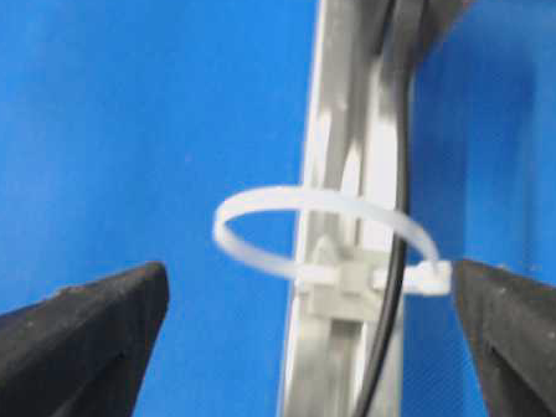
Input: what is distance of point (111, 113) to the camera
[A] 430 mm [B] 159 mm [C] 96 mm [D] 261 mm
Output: D
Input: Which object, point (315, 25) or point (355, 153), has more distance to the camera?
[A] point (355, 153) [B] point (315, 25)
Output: B
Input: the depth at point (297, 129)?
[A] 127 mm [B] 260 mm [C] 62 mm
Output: B
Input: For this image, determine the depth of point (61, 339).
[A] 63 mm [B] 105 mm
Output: B
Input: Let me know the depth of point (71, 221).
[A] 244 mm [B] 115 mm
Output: A
